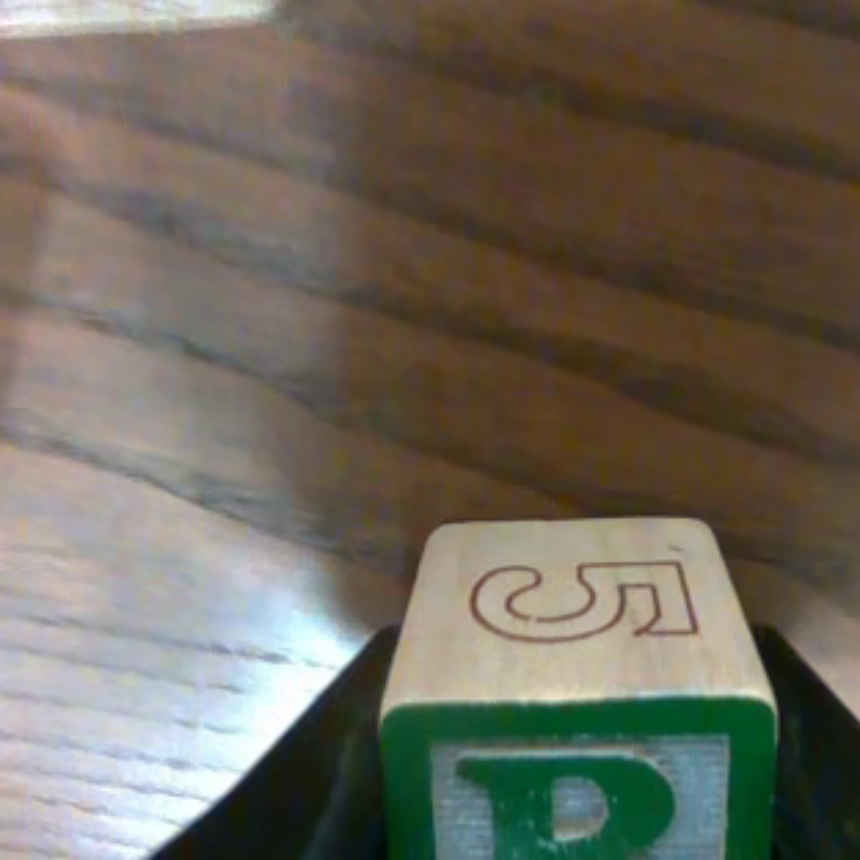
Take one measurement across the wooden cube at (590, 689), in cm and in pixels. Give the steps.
Physical size ≈ 3.0 cm
Opposite edges: (387, 689), (770, 689)
Size in pixels = 770 - 387 = 383 px
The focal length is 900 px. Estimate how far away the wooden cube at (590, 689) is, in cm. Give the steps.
Depth = focal length * physical size / size in pixels = 900 * 3.0 / 383 = 7.0 cm
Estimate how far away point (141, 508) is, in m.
0.09
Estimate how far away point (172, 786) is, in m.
0.10
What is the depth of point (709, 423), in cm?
9.2
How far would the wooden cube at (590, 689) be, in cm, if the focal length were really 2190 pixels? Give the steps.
Depth = focal length * physical size / size in pixels = 2190 * 3.0 / 383 = 17.2 cm
